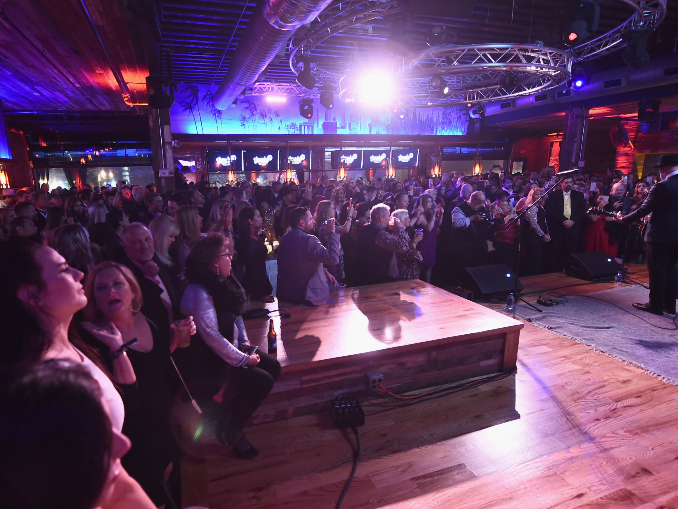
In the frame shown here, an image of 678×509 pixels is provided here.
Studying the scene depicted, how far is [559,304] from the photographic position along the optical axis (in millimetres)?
4680

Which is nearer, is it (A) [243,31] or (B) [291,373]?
(B) [291,373]

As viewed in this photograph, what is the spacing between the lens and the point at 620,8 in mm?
6494

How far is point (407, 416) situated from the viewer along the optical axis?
2.71 metres

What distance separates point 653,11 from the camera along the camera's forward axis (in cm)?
541

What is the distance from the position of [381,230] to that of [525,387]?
1971 millimetres

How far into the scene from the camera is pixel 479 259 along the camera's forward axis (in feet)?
17.9

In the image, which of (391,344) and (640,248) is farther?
(640,248)

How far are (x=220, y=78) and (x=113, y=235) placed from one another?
915 cm

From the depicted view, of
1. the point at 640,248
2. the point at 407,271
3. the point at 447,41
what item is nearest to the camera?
the point at 407,271

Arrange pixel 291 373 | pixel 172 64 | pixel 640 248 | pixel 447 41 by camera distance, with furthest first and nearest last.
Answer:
pixel 172 64, pixel 447 41, pixel 640 248, pixel 291 373

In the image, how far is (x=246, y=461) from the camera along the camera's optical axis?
2333mm

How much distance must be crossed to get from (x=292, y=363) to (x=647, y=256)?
13.9 ft

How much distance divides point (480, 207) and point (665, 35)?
20.2 feet

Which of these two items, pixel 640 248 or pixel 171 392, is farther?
pixel 640 248

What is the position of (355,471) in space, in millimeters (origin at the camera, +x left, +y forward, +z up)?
(-99, 2219, -1236)

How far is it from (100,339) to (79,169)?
51.2ft

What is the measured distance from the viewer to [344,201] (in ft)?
21.1

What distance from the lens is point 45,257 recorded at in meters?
1.14

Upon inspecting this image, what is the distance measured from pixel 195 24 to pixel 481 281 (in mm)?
6278

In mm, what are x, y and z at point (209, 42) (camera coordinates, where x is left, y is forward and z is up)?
(2502, 7589, 4096)

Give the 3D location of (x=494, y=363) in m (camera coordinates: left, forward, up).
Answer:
(-1.30, 3.23, -0.91)

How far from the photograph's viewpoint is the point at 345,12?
17.8 ft
